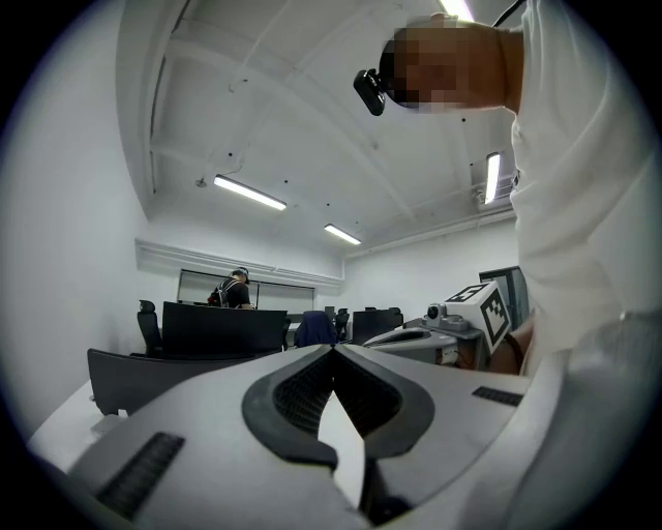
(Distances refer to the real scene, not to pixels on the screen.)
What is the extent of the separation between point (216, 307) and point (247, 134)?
8.128ft

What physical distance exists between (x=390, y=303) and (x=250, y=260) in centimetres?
350.5

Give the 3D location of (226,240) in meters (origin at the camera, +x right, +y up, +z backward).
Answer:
(-2.355, 0.533, -3.065)

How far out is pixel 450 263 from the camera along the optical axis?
10.087 feet

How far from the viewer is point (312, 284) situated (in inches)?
175.09

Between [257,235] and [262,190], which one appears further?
[257,235]

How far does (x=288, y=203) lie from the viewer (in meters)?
3.300

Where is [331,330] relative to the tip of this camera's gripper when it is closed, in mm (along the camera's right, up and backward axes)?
(-14, -756, -1712)

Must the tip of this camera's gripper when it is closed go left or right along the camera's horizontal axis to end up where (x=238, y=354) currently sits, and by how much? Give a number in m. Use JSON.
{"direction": "left", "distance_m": 0.488}

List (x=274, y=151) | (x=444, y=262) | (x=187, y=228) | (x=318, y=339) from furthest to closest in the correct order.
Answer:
(x=444, y=262)
(x=187, y=228)
(x=274, y=151)
(x=318, y=339)

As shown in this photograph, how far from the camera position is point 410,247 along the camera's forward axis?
381.9 cm

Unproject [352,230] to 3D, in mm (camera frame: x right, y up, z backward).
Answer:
(587, 1000, -4456)

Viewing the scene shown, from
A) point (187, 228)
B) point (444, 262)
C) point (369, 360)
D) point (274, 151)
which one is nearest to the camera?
point (369, 360)

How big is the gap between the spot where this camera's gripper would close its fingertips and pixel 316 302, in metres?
4.747

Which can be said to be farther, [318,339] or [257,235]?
[257,235]

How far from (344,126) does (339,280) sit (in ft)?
12.782

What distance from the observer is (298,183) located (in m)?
2.788

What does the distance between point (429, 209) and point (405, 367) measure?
4.292 meters

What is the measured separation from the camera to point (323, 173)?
8.484 feet

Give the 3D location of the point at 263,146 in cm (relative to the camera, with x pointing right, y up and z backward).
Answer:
(-106.8, 184.0, -197.2)

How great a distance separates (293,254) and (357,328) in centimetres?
358.0

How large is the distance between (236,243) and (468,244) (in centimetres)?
525.6

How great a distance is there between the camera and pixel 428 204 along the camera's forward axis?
3.188 meters

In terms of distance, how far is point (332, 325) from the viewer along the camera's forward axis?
1.857 m

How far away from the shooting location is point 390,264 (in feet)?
13.444

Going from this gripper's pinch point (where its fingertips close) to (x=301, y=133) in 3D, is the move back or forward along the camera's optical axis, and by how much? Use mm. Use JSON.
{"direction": "forward", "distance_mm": 1730}
